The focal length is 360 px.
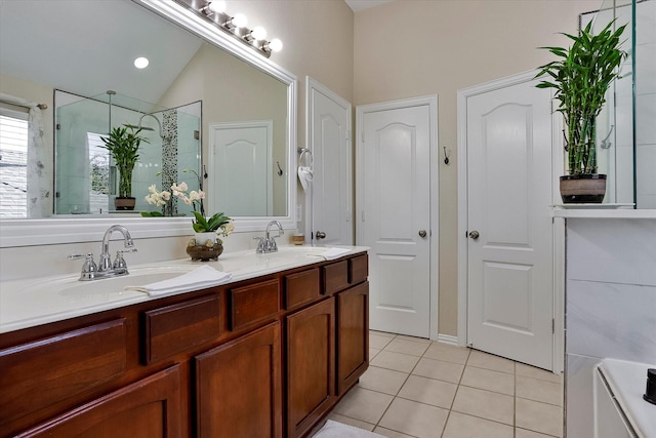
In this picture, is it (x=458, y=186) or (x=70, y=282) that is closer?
(x=70, y=282)

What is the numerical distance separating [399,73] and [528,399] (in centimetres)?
277

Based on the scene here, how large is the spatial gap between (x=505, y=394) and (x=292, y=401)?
1.47 metres

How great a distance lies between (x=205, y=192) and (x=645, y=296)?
1821mm

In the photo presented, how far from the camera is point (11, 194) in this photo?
1.14 meters

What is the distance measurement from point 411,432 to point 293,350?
82 centimetres

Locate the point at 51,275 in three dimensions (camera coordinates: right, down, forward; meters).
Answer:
(-0.94, 0.19, 1.20)

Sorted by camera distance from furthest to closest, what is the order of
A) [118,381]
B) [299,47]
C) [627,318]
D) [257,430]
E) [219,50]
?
1. [299,47]
2. [219,50]
3. [257,430]
4. [627,318]
5. [118,381]

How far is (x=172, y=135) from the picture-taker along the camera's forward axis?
1.67 metres

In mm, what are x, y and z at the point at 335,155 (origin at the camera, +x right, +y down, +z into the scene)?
(68, -560, 3129)

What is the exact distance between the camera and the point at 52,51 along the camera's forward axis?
1.25m

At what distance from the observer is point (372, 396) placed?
2.18 meters

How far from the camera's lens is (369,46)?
3457 millimetres

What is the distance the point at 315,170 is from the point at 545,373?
224 centimetres

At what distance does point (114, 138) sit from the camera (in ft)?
4.72

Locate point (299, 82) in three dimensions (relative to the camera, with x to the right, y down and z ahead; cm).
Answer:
(-21, -100, 262)

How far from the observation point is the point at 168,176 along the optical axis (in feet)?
5.46

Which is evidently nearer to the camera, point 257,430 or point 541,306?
point 257,430

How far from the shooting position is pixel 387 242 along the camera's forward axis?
3354 millimetres

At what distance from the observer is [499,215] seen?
9.24 feet

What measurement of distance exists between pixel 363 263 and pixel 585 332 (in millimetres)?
1260

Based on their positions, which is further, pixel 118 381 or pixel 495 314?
pixel 495 314

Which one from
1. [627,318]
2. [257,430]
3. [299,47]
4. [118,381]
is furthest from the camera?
[299,47]
